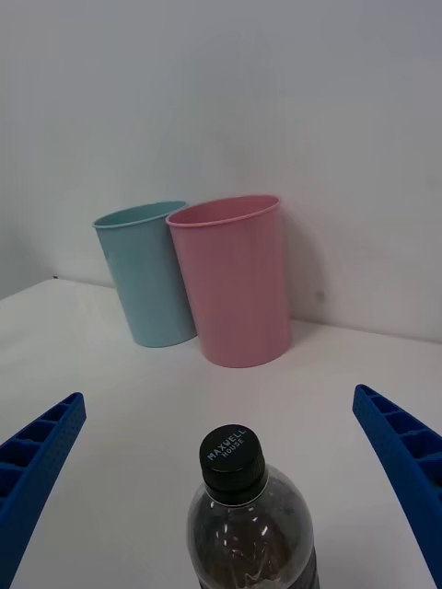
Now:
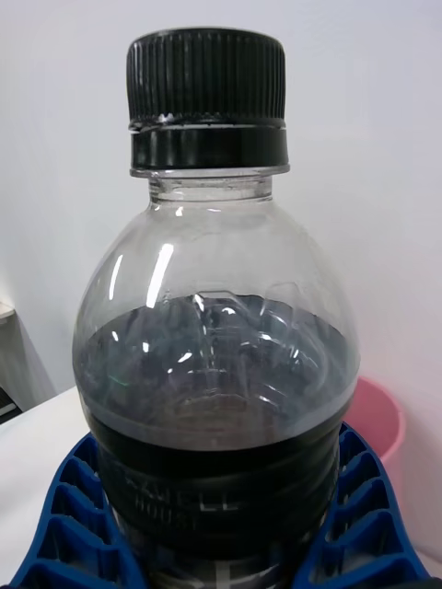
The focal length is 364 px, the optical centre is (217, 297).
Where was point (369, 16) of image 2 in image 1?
out of view
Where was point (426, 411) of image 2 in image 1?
[300, 210]
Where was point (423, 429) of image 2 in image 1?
[299, 224]
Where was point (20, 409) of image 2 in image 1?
out of view
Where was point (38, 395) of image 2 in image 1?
out of view
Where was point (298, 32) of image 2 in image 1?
out of view
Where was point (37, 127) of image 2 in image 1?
out of view
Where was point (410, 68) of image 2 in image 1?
out of view
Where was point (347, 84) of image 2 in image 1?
out of view
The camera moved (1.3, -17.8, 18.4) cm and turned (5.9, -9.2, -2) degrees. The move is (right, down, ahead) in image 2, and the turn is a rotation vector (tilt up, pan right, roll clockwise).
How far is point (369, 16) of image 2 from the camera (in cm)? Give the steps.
Same point in image 1: out of view, so can't triangulate
Depth by eye ≈ 26.8 cm
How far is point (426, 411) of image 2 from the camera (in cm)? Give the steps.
Same point in image 1: (300, 210)
Lens distortion: small
Corrected for the turn = (300, 210) rotated by (-5.9, 9.2, 2) degrees = (365, 249)
Parallax in y = 249 − 411 = -162 px
Pixels from centre = 249 − 297 = -48 px
Depth = (focal length × move down − pixels from centre × move ahead) / parallax = (364 × (-17.8) − (-48) × 18.4) / (-162) = (-6479.2 − (-883.2)) / (-162) = -5596 / (-162) = 34.5 cm
